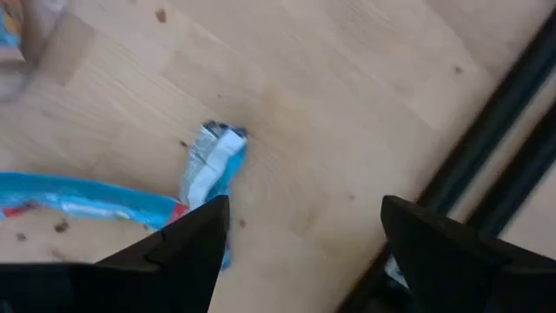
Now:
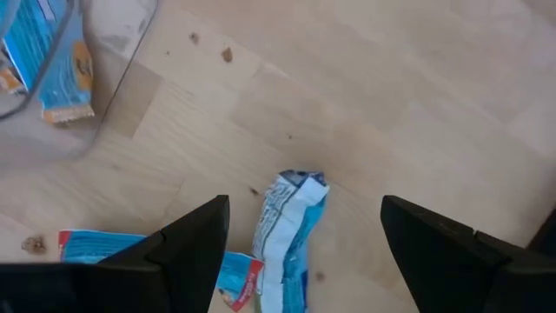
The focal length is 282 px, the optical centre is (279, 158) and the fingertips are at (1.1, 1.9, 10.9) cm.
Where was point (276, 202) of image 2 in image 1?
[201, 152]
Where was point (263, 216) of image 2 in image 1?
[189, 164]
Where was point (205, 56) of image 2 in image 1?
[140, 14]
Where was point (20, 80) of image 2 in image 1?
out of view
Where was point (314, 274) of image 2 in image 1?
[237, 221]
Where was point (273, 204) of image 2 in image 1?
[198, 154]
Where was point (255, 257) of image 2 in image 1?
[181, 201]
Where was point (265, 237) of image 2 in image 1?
[190, 183]
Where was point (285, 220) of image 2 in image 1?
[208, 168]
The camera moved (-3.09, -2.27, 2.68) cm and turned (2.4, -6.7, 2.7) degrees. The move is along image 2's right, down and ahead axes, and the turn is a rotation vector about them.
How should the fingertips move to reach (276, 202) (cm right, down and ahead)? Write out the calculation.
Match in image 1: (201, 152)
Lens distortion: small
Corrected for the turn = (201, 152) rotated by (-2.4, 6.7, -2.7) degrees = (236, 167)
Shift in x = 236 - 276 = -40 px
Pixels from centre = 236 - 279 = -43 px
Depth = (focal length * move right - pixels from centre * move ahead) / shift = (282 * (-3.09) - (-43) * 2.68) / (-40) = (-871.38 - (-115.24)) / (-40) = -756.14 / (-40) = 18.9 cm
Right of the camera = (x - centre x) * depth / focal length = (276 - 279) * 18.9 / 282 = -0.2 cm
Down from the camera = (y - centre y) * depth / focal length = (202 - 158) * 18.9 / 282 = 2.9 cm
From the fingertips = (right, down, depth) - fingertips = (-0.2, 2.9, 18.9) - (1.1, 1.9, 10.9) = (-1.3, 1.0, 8.0) cm
Between the fingers? no
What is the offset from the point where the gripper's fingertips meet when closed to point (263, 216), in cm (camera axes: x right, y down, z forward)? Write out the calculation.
Match in image 1: (189, 164)
Lens distortion: small
Corrected for the turn = (189, 164) rotated by (-2.4, 6.7, -2.7) degrees = (225, 179)
Shift in x = 225 - 263 = -38 px
Pixels from centre = 225 - 279 = -54 px
Depth = (focal length * move right - pixels from centre * move ahead) / shift = (282 * (-3.09) - (-54) * 2.68) / (-38) = (-871.38 - (-144.72)) / (-38) = -726.66 / (-38) = 19.1 cm
Right of the camera = (x - centre x) * depth / focal length = (263 - 279) * 19.1 / 282 = -1.1 cm
Down from the camera = (y - centre y) * depth / focal length = (216 - 158) * 19.1 / 282 = 3.9 cm
From the fingertips = (right, down, depth) - fingertips = (-1.1, 3.9, 19.1) - (1.1, 1.9, 10.9) = (-2.2, 2.0, 8.2) cm
Between the fingers? no
